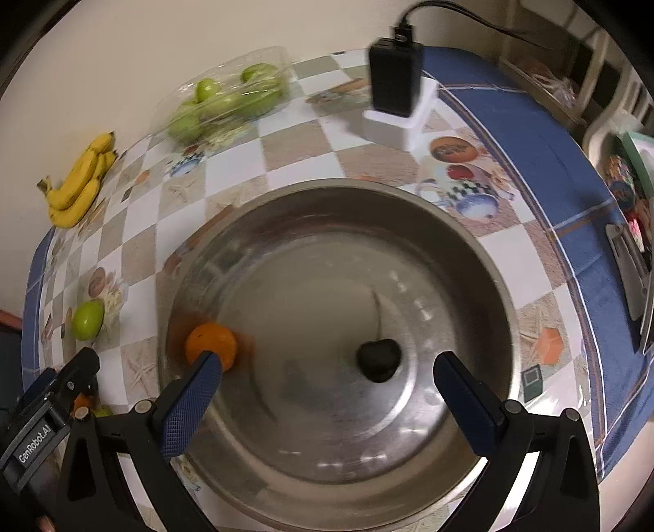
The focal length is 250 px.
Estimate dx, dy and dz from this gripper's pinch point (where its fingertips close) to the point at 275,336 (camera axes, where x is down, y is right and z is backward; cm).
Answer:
(0.1, -3.6, -3.6)

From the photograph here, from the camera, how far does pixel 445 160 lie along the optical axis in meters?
0.188

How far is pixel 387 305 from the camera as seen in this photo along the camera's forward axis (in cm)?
16.0

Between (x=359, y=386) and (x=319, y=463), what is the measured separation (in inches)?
2.42

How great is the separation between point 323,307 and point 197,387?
0.331ft

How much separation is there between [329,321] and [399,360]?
0.053 metres

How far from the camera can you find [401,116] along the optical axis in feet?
0.571

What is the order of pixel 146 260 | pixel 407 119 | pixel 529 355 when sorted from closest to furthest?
pixel 529 355 → pixel 407 119 → pixel 146 260

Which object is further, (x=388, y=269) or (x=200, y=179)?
(x=200, y=179)

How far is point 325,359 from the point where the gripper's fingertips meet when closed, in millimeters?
30

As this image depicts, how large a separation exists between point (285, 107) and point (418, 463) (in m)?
0.363

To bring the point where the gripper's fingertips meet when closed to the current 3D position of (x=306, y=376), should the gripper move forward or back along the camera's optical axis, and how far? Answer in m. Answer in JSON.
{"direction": "forward", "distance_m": 0.026}

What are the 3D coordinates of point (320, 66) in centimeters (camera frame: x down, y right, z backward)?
(-31.9, -0.8, -27.1)

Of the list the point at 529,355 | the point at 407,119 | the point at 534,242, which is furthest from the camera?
the point at 407,119

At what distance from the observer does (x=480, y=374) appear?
12.5 centimetres

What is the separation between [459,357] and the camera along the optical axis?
0.139 meters

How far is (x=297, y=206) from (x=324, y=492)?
197 millimetres

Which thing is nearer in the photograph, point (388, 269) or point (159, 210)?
point (388, 269)

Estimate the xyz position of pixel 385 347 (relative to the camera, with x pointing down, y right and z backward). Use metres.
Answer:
(0.037, 0.034, -0.135)

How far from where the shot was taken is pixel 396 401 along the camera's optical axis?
0.141 metres

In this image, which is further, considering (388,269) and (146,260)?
(146,260)

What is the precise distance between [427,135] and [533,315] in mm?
188

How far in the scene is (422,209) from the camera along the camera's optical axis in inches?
5.62

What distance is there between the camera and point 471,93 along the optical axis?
0.216 m

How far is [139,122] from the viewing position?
0.941ft

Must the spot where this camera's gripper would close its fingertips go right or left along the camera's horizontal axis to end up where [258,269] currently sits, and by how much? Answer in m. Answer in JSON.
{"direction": "left", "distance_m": 0.050}

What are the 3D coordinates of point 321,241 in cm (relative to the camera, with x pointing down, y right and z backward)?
(-2.8, -0.3, -17.8)
